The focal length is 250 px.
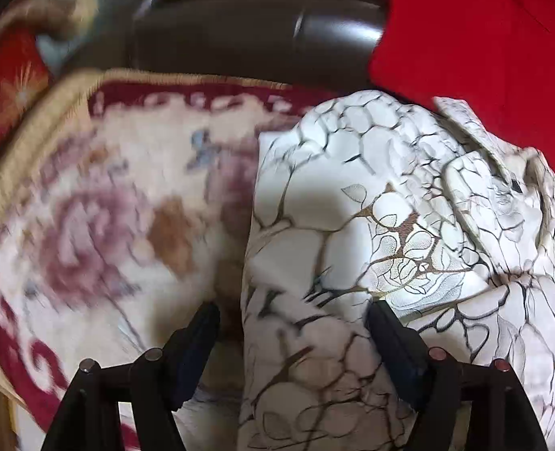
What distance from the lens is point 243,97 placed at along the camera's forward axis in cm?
25.8

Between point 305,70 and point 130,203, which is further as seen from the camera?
point 305,70

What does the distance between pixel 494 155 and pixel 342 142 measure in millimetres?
130

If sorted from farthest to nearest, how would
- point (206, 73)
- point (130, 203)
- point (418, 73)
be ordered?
point (206, 73) > point (418, 73) > point (130, 203)

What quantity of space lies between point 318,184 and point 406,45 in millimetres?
291

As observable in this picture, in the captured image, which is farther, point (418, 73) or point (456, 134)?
point (418, 73)

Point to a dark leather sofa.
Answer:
[252,15]

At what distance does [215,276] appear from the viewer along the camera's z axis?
0.14 meters

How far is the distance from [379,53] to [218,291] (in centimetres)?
33.3

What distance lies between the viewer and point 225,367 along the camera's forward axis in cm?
11.2

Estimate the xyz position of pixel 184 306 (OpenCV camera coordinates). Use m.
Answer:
(-0.054, 0.046, 0.130)

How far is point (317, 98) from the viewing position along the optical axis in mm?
256

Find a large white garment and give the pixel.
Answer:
[393,221]

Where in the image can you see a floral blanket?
(91, 224)

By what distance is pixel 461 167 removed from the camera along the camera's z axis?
0.422ft

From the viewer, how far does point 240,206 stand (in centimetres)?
16.9

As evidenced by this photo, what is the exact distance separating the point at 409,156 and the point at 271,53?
0.879 ft

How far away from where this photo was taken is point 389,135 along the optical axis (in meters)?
0.14

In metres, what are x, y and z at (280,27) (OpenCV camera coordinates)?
(0.000, -0.281, 0.265)

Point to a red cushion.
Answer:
(513, 63)

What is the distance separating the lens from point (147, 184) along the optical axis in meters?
0.18
